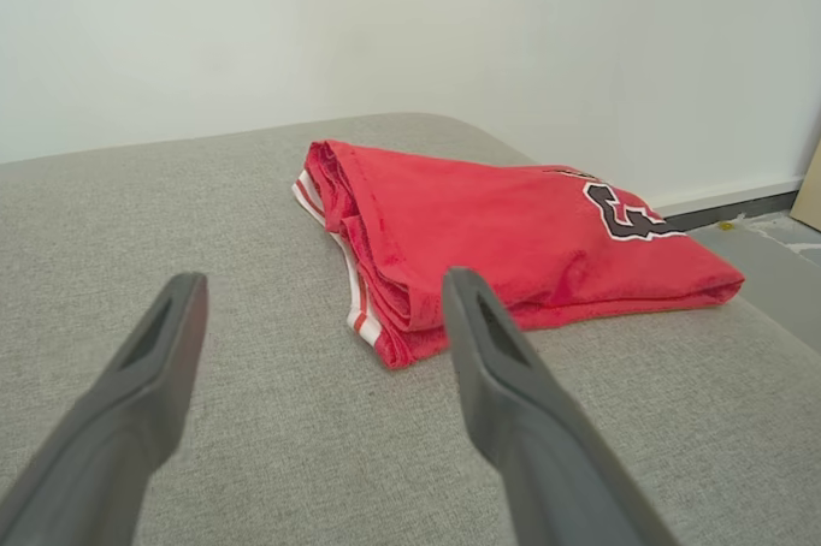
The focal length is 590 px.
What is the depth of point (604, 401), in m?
0.254
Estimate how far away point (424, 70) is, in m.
0.728
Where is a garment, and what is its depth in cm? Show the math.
Pixel: (566, 243)
Edge pixels: (343, 252), (731, 297)
Size in the image = √((731 − 343)² + (297 − 252)²) = 391 px
Physical size ≈ 21.1 cm
Depth = focal length × physical size ÷ size in the image = 590 × 21.1 ÷ 391 = 31.8 cm
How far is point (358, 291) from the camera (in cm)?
30.4
